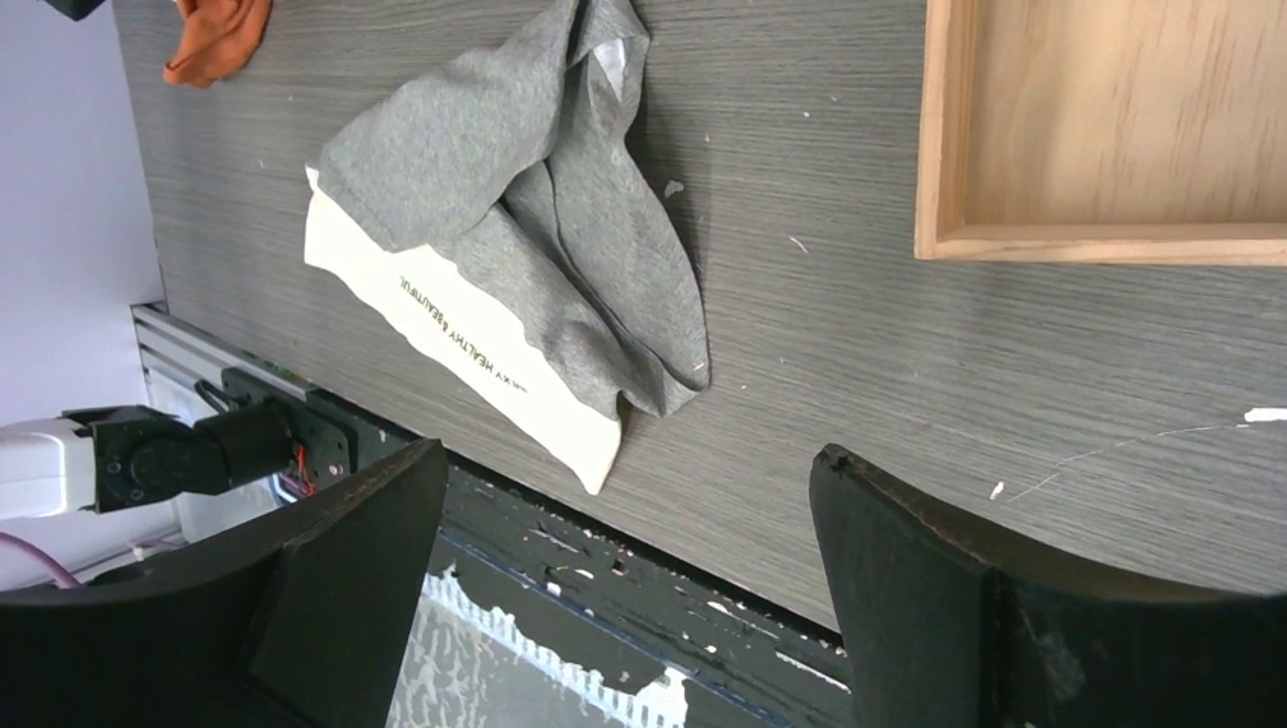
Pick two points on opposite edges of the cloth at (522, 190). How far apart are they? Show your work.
Real size ~ 21.5 cm
Edges: (416, 79), (707, 383)
Apparent size = sqrt((707 - 416)**2 + (383 - 79)**2) = 421 px
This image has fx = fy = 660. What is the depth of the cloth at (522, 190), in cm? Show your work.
Distance from the camera = focal length * real size / apparent size = 660 * 21.5 / 421 = 33.7 cm
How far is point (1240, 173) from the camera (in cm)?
18.9
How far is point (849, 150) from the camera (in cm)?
25.2
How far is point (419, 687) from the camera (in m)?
0.553
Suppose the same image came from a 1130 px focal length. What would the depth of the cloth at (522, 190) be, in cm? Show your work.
Distance from the camera = focal length * real size / apparent size = 1130 * 21.5 / 421 = 57.7 cm
